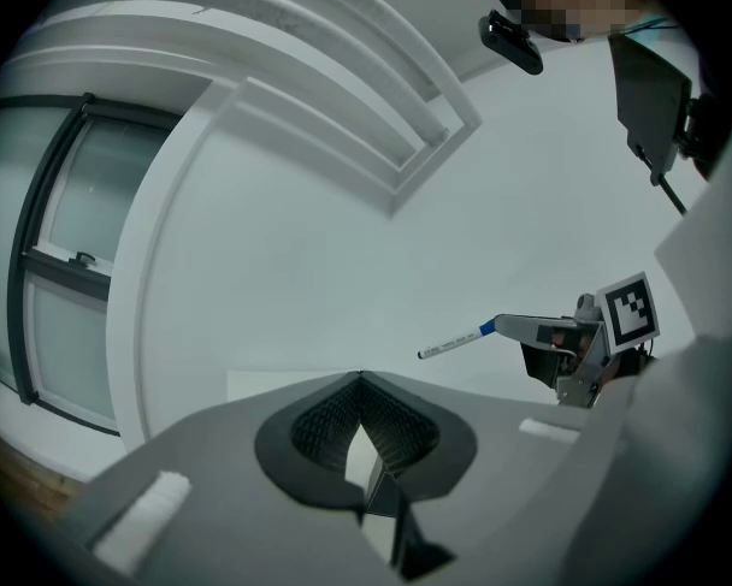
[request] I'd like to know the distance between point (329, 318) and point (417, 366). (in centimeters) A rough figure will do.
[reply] 41 centimeters
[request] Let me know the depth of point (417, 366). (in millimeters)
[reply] 674 millimeters
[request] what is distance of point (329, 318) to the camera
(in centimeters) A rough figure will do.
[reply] 75 centimeters
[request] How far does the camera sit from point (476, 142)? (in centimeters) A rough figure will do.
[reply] 63 centimeters
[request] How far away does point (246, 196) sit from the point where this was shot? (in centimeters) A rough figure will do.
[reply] 51 centimeters
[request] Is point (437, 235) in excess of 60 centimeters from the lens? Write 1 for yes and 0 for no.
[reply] 1
